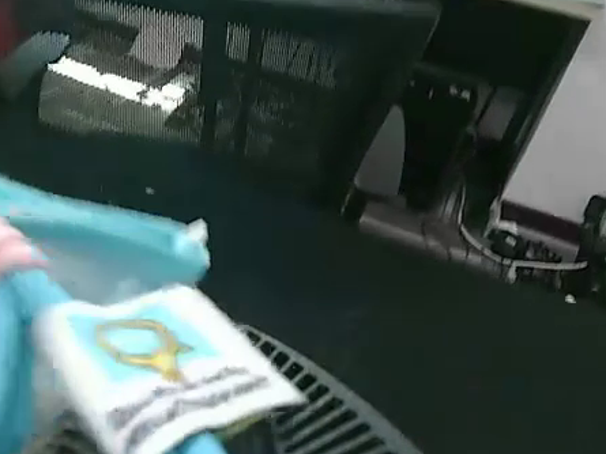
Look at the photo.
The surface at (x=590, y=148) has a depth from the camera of 1678 mm.
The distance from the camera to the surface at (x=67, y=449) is 88 mm.
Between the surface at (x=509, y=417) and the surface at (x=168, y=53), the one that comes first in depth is the surface at (x=509, y=417).
